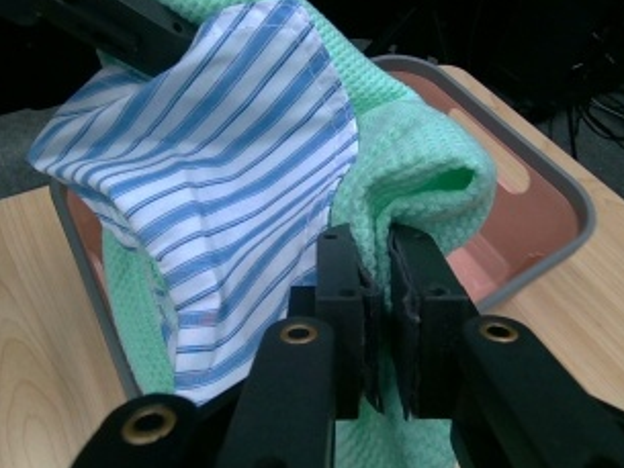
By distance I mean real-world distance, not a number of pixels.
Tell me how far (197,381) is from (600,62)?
176.5 centimetres

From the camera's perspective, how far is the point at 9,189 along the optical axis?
125.0 centimetres

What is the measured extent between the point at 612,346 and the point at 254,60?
1.040 ft

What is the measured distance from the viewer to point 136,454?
0.171 ft

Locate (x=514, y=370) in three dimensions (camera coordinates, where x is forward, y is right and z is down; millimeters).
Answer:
(59, 27, 19)

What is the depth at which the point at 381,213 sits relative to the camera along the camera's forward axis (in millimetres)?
102

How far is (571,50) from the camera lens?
1.27 metres

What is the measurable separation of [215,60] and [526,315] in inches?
11.19

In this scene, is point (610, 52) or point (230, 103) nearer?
point (230, 103)

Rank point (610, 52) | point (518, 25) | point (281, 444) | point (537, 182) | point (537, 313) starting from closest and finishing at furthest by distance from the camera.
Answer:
point (281, 444), point (537, 182), point (537, 313), point (518, 25), point (610, 52)

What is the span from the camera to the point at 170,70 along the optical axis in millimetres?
113

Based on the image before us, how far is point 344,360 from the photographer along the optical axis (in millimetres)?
76

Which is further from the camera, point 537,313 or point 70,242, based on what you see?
point 537,313

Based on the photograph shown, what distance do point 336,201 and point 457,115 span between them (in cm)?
25.4

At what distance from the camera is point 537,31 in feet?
4.27

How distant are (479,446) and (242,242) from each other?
0.08 meters

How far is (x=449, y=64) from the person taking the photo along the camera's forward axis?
133.5 centimetres

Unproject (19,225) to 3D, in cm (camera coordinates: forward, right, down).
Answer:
(32.7, -21.0, -0.6)

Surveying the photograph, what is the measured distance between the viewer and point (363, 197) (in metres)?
0.10

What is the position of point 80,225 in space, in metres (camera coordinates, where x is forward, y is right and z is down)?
(0.241, -0.122, -0.004)

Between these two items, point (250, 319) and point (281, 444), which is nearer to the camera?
point (281, 444)

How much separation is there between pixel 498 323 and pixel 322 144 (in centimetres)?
6.8

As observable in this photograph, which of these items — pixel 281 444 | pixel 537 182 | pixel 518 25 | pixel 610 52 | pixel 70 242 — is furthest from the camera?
pixel 610 52
